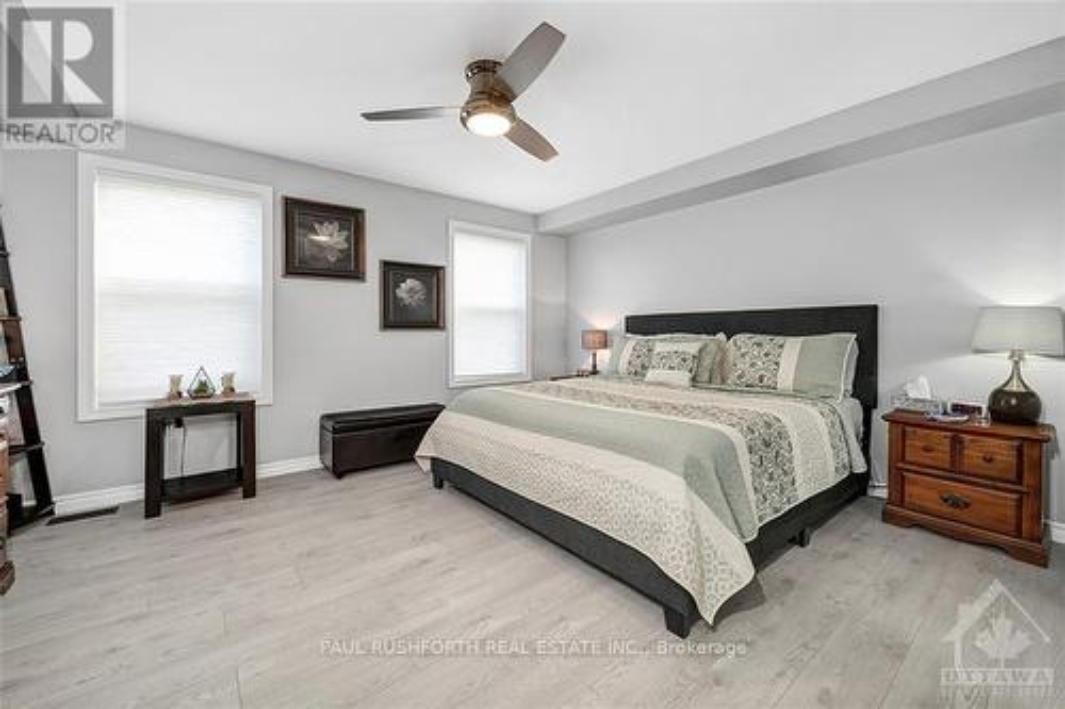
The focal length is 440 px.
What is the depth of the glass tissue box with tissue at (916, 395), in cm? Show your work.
Opposite edges: (892, 403), (946, 403)
True size ≈ 34.7 cm
Apparent size = 946 − 892 = 54 px
Distance from the camera = focal length × true size / apparent size = 440 × 34.7 / 54 = 282.7 cm
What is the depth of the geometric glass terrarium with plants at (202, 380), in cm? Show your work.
Opposite edges: (201, 365), (201, 398)
True size ≈ 23.7 cm
Apparent size = 398 − 365 = 33 px
Distance from the camera = focal length × true size / apparent size = 440 × 23.7 / 33 = 316.0 cm
